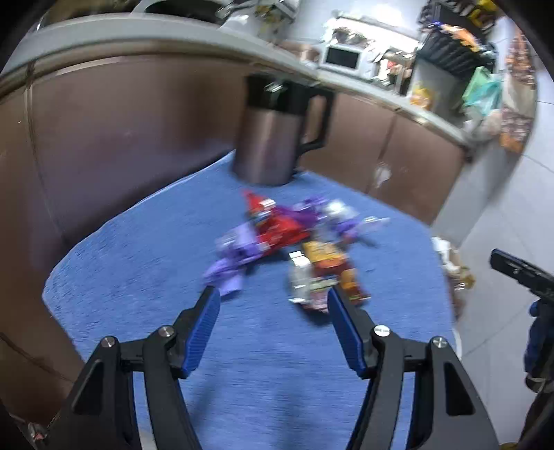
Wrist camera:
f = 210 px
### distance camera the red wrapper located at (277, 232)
Its depth is about 277 millimetres.

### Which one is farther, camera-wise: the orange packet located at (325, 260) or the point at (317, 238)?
Probably the point at (317, 238).

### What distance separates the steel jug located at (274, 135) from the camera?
Around 400 millimetres.

